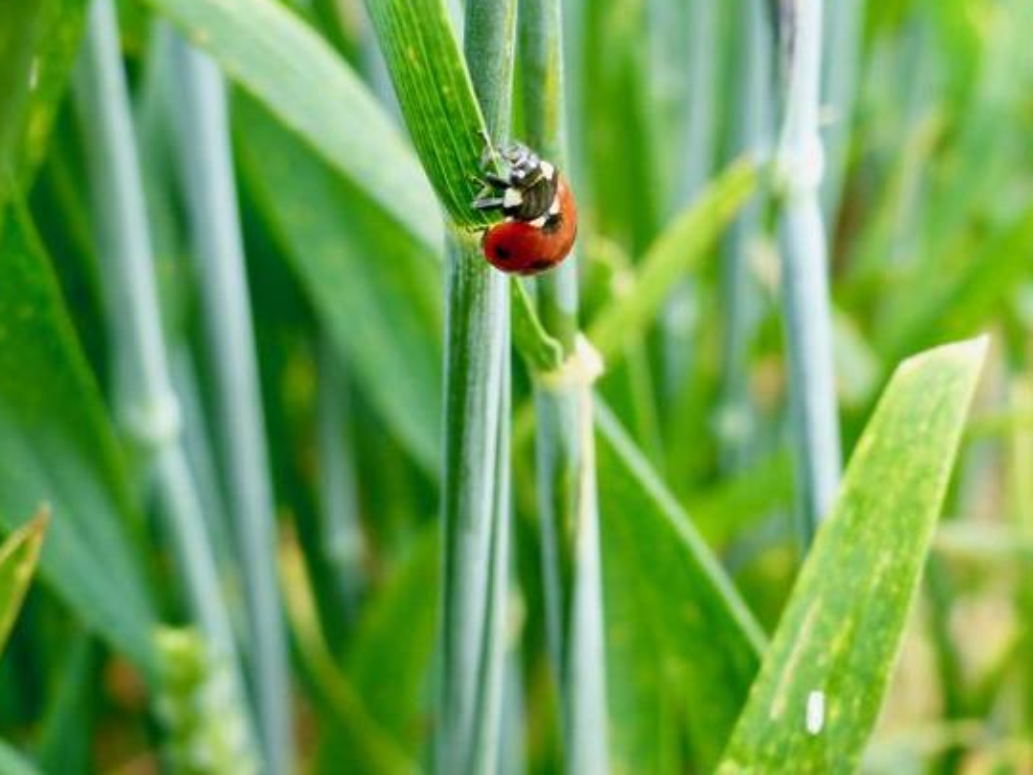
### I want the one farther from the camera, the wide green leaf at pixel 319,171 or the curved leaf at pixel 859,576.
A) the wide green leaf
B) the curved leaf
A

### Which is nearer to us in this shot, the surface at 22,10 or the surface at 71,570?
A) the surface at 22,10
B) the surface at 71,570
A

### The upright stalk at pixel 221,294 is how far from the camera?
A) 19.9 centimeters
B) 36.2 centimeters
A

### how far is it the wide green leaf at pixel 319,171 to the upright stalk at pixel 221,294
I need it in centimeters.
1.4 centimeters

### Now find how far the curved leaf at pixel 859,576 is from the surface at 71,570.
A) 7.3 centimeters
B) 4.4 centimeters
A

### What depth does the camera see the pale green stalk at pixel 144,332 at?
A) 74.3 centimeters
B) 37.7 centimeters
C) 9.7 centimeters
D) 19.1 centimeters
D

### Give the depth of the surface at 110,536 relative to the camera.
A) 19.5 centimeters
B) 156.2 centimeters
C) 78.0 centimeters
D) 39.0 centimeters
A

